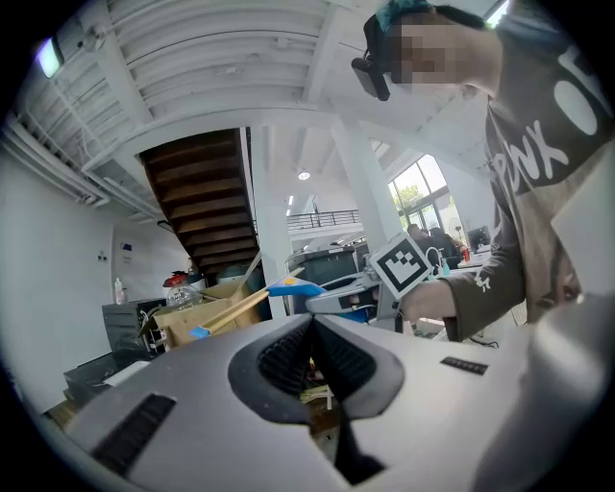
If I'm looking through this camera, how far away is point 386,216? I need it in m. Roughly is fine. Answer: 1.00 m
What distance separates point 207,251 from the camera? I need it in m. Roughly is fine. Answer: 2.30 m
am i right that point 389,286 is further from camera than point 258,128 Answer: No
Compute the norm of the vector from point 258,128 to point 436,210. I need it in m. Roughly is fine. Answer: 6.90 m
In this photo, does point 436,210 lie less than 2 m from the point the shot was taken from? Answer: No
Checking: how far is point 214,141 from my camera right now? I need it in m. Roughly is fine. Answer: 1.29 m
